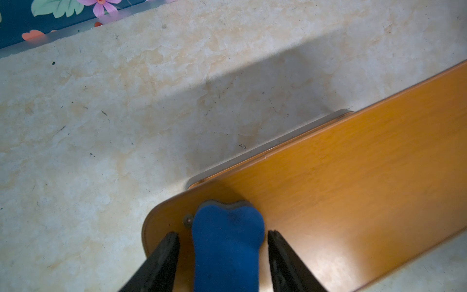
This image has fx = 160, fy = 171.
Input: Relative to where the hand is now, is the top board @ x=354, y=177 left or right? Return JSON.
Output: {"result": "right"}
Input: How far does the TCP still need to travel forward to reach the level of the top board @ x=354, y=177 in meters? Return JSON.
Output: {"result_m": 0.026}
Input: How far is the blue bone-shaped foam eraser @ x=227, y=252 from the end effector fingertips in meters? Return JSON.
Output: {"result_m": 0.015}
